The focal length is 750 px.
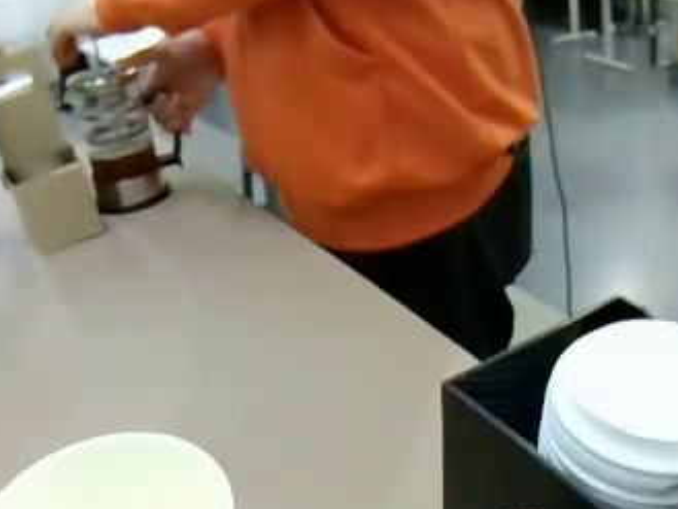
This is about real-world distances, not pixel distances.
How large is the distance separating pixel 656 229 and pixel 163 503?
110.63 inches

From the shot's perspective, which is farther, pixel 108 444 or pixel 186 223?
pixel 186 223

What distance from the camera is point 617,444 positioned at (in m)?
0.26

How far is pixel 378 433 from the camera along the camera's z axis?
48.8cm

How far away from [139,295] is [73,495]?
474 mm

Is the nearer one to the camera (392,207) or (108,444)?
(108,444)

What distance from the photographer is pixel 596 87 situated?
4.41 m

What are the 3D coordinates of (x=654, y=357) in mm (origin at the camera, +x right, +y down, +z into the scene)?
(129, 38, 286)

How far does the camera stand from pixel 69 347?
0.63 metres

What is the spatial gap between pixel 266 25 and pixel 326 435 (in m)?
0.43

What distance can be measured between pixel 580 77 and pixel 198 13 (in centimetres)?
439.5

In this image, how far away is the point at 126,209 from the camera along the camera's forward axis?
2.947 feet

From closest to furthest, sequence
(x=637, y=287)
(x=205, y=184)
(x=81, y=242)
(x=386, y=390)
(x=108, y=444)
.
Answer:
(x=108, y=444) → (x=386, y=390) → (x=81, y=242) → (x=205, y=184) → (x=637, y=287)

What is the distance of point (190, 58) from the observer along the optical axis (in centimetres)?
89.2

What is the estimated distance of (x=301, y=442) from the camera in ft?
1.60

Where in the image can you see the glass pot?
(120, 132)

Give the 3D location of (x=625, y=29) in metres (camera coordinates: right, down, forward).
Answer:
(2.238, -1.779, 5.411)

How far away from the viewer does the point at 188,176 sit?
975 mm
